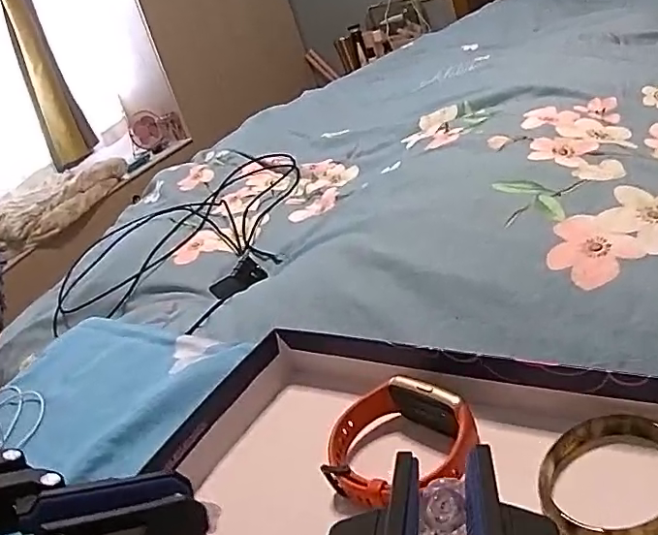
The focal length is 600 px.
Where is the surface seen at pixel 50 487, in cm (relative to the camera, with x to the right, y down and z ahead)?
(-9.4, 6.8, 17.1)

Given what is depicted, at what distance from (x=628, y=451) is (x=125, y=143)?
270.8 cm

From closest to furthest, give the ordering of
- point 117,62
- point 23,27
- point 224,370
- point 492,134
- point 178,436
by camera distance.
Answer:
1. point 178,436
2. point 224,370
3. point 492,134
4. point 23,27
5. point 117,62

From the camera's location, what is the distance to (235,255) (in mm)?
814

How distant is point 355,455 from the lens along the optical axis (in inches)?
10.69

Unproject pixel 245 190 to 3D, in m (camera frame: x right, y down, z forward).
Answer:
(-0.147, -0.134, 1.029)

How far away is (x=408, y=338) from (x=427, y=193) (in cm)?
18.5

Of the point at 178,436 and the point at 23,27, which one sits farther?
the point at 23,27

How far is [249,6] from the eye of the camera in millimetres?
2661

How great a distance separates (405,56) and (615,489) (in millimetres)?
1425

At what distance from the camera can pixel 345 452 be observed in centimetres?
26.4

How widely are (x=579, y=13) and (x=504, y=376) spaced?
142.8 cm

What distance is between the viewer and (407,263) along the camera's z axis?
513 millimetres

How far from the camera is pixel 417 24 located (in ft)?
7.86

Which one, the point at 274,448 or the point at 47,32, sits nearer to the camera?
the point at 274,448

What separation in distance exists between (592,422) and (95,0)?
2794 millimetres

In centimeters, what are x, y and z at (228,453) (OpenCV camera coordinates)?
(-5.6, 9.8, 30.7)

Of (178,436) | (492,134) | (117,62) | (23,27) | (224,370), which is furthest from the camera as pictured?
(117,62)

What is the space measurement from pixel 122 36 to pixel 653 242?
100.09 inches

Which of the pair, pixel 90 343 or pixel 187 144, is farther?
pixel 187 144

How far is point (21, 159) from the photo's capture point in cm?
235.5

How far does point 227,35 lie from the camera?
2.59 metres

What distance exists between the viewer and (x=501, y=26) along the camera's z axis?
4.824 feet
